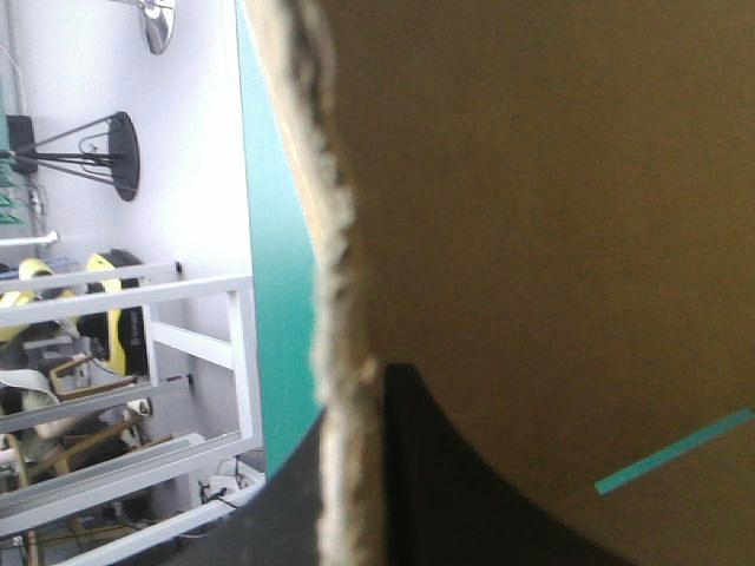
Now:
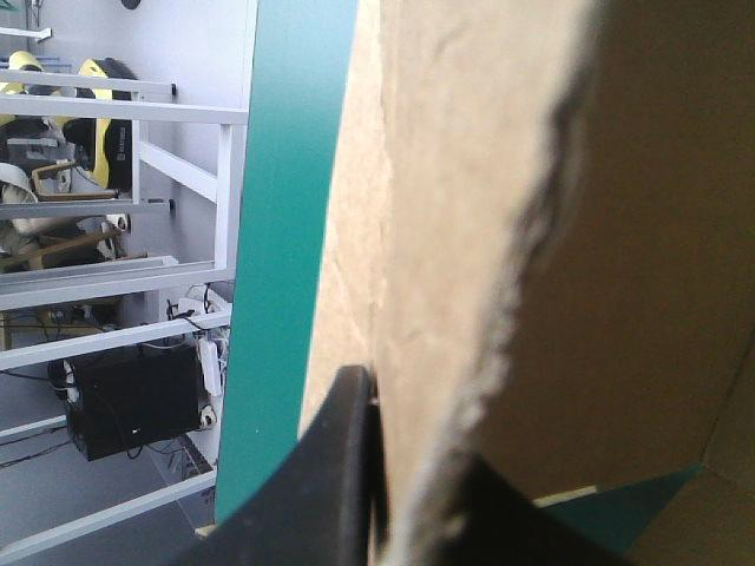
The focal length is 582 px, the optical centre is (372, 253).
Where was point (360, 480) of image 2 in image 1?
on the gripper
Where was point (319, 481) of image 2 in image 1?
on the gripper
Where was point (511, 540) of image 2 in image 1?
on the gripper
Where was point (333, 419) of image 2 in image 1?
on the gripper
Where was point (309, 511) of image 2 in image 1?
on the gripper
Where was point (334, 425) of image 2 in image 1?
on the gripper
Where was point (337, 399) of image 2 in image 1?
on the gripper
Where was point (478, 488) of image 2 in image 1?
on the gripper
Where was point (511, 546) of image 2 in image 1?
on the gripper
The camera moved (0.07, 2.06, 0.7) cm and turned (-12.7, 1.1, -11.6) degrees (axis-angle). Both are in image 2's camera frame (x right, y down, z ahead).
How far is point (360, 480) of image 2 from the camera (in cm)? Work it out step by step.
Same point in image 1: it moves with the camera, so can't triangulate
Estimated depth ≈ 7.7 cm
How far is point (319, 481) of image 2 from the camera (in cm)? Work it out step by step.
Same point in image 1: it moves with the camera, so can't triangulate
Estimated depth ≈ 7.6 cm
